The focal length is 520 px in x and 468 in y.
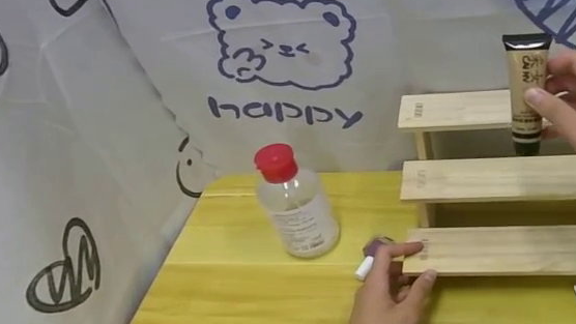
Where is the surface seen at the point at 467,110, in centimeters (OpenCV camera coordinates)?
(20.4, -6.6, 57.5)

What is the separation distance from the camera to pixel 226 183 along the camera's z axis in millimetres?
873

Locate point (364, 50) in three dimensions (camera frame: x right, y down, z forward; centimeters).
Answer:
(8.9, -14.8, 61.3)

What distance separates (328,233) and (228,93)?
24.4 centimetres

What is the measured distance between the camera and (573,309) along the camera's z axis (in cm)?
52.2

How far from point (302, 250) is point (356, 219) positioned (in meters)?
0.098

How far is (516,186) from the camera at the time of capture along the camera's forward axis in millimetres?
556

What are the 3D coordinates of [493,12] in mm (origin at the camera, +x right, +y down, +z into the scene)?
(214, -177, 516)

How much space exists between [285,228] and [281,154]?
10.5 cm

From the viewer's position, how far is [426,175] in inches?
23.40

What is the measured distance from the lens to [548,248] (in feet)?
1.756

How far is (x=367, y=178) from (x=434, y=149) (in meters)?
0.131

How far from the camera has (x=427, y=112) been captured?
1.941 ft

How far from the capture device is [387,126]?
0.699 meters

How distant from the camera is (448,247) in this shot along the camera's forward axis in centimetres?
58.2

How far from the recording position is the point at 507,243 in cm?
56.0

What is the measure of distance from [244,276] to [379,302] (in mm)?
227
